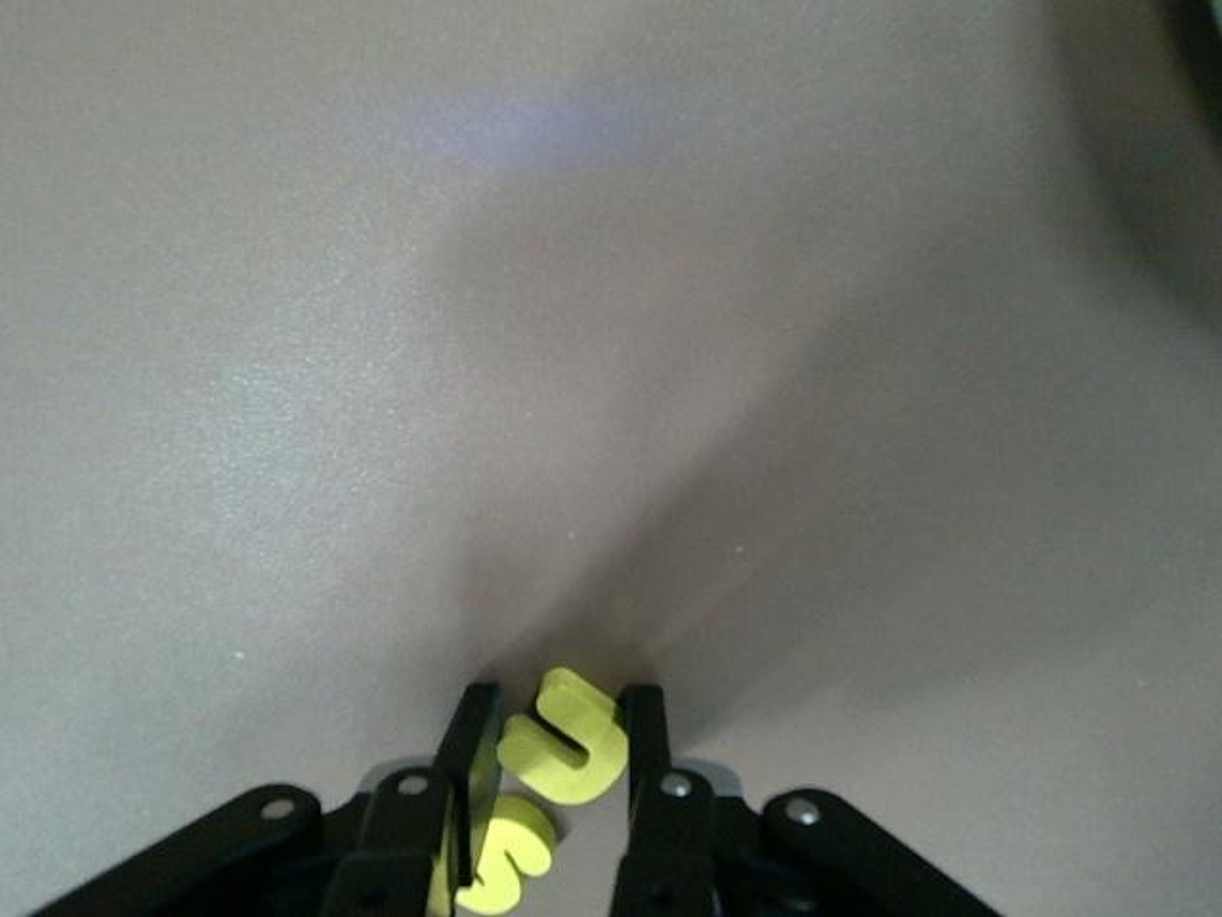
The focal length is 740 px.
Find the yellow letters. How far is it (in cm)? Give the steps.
Location: (554, 736)
Edges: (530, 789), (604, 696)
Size in the image = sqrt((604 - 530)^2 + (789 - 696)^2) = 119 px
Real size ≈ 2.4 cm
Distance = focal length * real size / size in the image = 740 * 2.4 / 119 = 14.9 cm
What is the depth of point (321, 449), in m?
0.144
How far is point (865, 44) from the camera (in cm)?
12.9
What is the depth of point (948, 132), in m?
0.132
